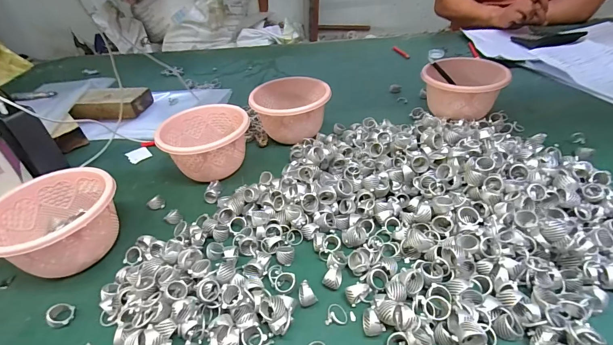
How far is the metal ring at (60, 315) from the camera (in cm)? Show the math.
Edges: (45, 315), (74, 315)
Physical span: about 3.3 cm
Apparent span = 74 - 45 = 29 px
Focal length: about 320 px
Depth = focal length * physical span / apparent span = 320 * 3.3 / 29 = 36.4 cm
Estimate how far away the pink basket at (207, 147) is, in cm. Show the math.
Edges: (154, 142), (246, 142)
Physical span: about 15.4 cm
Apparent span = 246 - 154 = 92 px
Depth = focal length * physical span / apparent span = 320 * 15.4 / 92 = 53.6 cm
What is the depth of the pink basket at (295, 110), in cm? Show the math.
Edges: (247, 99), (330, 99)
Physical span: about 15.4 cm
Apparent span = 330 - 247 = 83 px
Depth = focal length * physical span / apparent span = 320 * 15.4 / 83 = 59.4 cm
